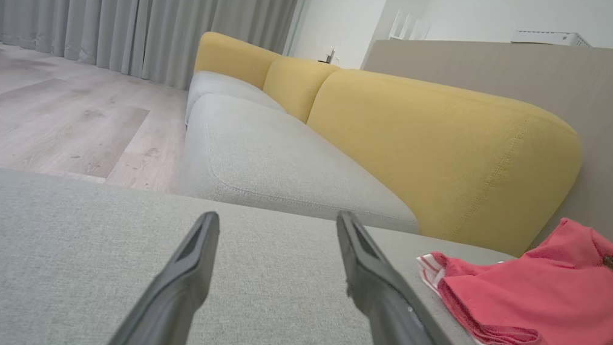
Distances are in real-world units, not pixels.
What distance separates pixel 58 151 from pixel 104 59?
2.44m

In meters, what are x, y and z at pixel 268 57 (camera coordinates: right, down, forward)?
(-0.344, -1.008, 2.672)

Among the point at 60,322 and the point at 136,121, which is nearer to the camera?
the point at 60,322

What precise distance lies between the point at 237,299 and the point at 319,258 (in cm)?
12.2

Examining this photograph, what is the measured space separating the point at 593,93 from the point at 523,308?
0.82 m

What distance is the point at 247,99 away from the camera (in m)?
1.60

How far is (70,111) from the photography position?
1.51 metres

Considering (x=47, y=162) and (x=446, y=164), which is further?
(x=47, y=162)

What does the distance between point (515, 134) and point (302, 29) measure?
281.9 centimetres

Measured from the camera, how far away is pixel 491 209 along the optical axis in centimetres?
72.2

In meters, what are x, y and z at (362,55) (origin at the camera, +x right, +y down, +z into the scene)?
(0.336, -0.721, 1.931)

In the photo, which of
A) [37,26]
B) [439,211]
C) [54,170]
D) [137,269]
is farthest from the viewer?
[37,26]

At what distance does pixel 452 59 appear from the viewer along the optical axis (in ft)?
4.19

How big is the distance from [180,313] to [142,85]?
3301 millimetres

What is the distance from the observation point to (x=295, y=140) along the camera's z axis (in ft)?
3.10

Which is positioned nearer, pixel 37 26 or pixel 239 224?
pixel 239 224

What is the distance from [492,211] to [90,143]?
59.68 inches

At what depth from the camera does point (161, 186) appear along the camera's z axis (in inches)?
44.08

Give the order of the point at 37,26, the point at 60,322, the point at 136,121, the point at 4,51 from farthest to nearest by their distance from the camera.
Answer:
the point at 37,26 → the point at 4,51 → the point at 136,121 → the point at 60,322

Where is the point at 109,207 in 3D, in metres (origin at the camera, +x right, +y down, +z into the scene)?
(-0.207, 0.036, 0.288)

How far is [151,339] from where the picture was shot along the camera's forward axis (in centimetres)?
5.3

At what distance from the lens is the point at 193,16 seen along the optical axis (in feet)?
10.24

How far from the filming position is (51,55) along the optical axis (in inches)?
106.40
